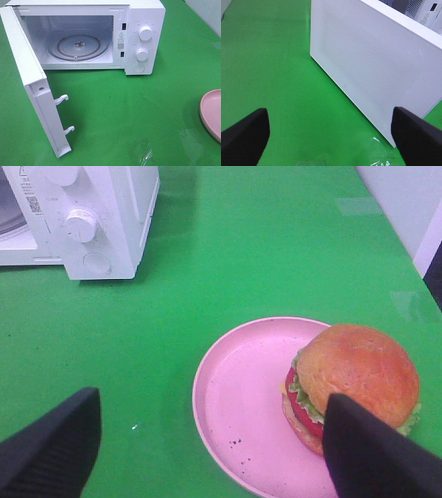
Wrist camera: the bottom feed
Q1. From the camera's point of view, which is nearer: the burger at (x=353, y=369) or the round pink plate at (x=246, y=392)? Reply in plain English.
A1. Should be the burger.

Q2. Judging by depth only, is the surface at (x=330, y=323) nearer to the viewer than the surface at (x=229, y=258)?
A2. Yes

Q3. The surface at (x=134, y=451) — depth? Reply in plain English.
A3. Maybe 0.377 m.

Q4. Which has more distance from the camera: the surface at (x=278, y=264) or the surface at (x=225, y=381)? Reply in plain English.
A4. That would be the surface at (x=278, y=264).

Q5. What distance is there between the burger at (x=353, y=369) and the round pink plate at (x=246, y=392)? Reply in plain English.
A5. Close to 0.130 m.

